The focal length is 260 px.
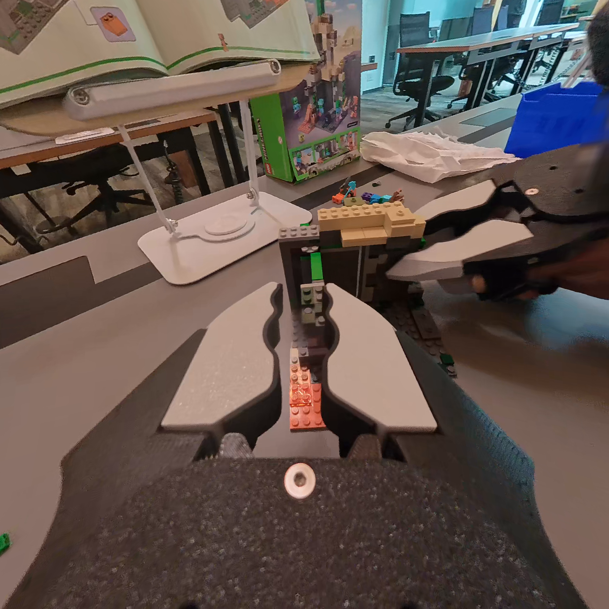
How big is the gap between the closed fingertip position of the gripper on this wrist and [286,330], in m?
0.105

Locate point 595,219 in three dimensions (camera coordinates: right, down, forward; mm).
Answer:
(167, -49, 146)

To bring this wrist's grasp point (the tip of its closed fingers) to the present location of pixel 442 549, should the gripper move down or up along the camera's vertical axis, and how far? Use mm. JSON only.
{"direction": "down", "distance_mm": 49}

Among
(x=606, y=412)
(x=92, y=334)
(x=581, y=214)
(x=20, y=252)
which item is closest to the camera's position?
(x=581, y=214)

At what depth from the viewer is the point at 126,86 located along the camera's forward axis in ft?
0.717

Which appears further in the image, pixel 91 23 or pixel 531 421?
pixel 91 23

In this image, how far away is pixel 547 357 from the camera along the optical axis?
0.202 metres

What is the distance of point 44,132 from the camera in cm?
21.4

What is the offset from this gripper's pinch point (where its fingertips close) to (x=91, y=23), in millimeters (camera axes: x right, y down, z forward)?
(-159, -202, 48)

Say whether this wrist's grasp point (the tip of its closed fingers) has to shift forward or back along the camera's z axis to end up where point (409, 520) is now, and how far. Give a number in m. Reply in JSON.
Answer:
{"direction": "back", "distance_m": 0.100}

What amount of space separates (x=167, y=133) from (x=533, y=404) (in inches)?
67.40

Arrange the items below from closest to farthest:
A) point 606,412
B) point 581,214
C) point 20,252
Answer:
1. point 581,214
2. point 606,412
3. point 20,252

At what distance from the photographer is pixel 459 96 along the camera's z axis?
407.9 centimetres

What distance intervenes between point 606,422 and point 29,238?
2143 mm

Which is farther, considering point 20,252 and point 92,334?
point 20,252

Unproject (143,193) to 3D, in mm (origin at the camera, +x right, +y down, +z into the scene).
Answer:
(-1409, -972, 2240)

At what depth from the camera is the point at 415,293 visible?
0.244 meters

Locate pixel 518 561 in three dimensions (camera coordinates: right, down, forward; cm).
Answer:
(3.4, 4.0, 4.0)

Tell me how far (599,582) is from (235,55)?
447 millimetres

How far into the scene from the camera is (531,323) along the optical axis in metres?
0.226

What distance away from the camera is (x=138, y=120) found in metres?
0.250

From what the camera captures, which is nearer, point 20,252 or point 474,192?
point 474,192

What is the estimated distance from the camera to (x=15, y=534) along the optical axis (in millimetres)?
151

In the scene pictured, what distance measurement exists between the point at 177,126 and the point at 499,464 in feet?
5.445

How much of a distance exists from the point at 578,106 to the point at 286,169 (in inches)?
18.10

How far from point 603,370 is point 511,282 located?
10.1 centimetres

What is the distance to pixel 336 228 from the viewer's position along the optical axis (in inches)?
7.60
